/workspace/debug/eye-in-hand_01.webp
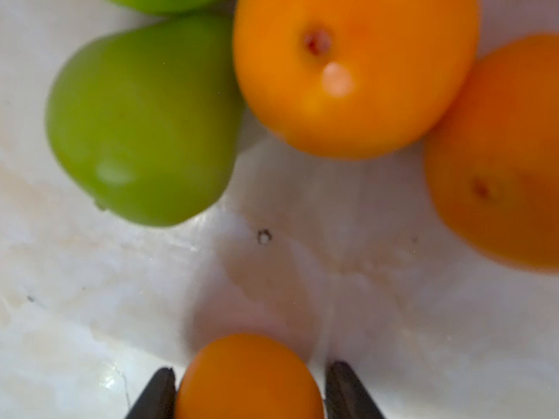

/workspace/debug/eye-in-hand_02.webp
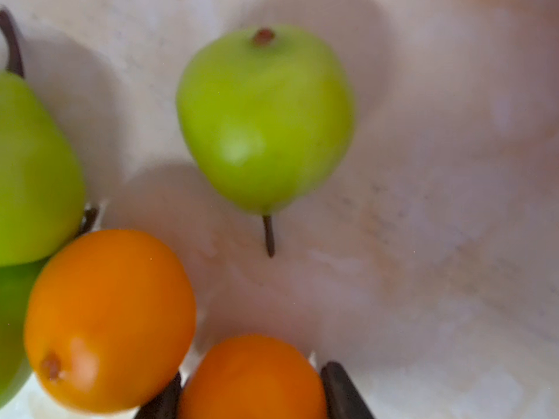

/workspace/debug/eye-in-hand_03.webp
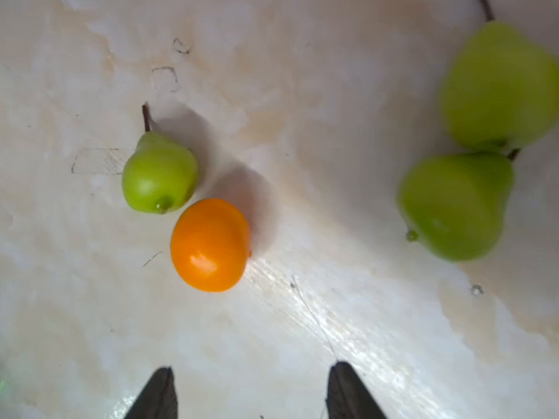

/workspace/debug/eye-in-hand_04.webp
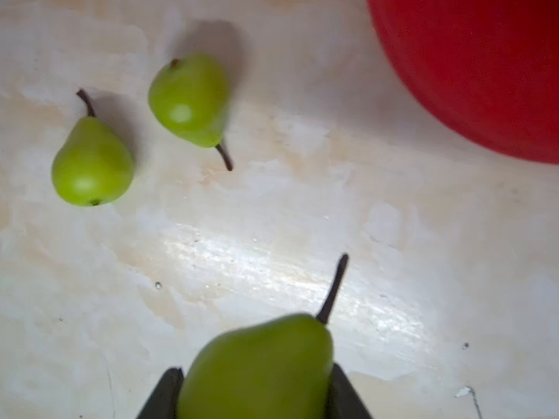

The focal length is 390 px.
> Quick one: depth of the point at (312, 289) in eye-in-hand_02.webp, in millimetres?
Roughly 99 millimetres.
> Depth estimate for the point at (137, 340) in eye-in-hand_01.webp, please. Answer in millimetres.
Roughly 105 millimetres.
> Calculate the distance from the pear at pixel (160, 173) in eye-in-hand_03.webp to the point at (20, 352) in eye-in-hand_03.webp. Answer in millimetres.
Roughly 159 millimetres.
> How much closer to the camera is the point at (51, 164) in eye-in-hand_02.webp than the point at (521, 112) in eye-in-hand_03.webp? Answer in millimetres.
35 millimetres.
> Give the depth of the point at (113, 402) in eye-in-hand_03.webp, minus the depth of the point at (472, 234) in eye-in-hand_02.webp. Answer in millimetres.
115 millimetres.
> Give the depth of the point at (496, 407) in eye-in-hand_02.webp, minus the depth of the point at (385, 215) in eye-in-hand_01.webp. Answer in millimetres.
25 millimetres.
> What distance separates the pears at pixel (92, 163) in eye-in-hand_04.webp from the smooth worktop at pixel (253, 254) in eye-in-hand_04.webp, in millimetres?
Roughly 77 millimetres.
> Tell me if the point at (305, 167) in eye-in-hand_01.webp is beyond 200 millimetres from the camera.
Nope.
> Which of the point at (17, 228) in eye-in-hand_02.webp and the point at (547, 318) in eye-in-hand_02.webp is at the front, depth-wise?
The point at (17, 228) in eye-in-hand_02.webp.
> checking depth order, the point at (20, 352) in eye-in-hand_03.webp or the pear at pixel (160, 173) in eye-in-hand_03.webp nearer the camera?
The pear at pixel (160, 173) in eye-in-hand_03.webp.
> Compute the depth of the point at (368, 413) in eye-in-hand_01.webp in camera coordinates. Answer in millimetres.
Roughly 81 millimetres.
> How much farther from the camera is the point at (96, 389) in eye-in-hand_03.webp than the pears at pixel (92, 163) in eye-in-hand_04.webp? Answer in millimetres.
59 millimetres.
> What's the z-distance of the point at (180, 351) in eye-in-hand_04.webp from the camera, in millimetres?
Roughly 205 millimetres.
